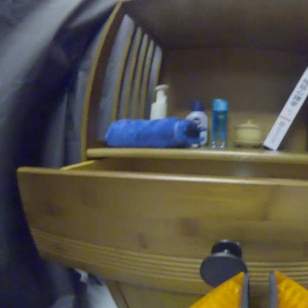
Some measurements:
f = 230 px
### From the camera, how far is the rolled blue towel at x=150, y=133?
Somewhere near 427 mm.

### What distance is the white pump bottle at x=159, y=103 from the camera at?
About 625 mm.

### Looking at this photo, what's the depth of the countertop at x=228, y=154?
Roughly 334 mm from the viewpoint.

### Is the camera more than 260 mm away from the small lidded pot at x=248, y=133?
yes

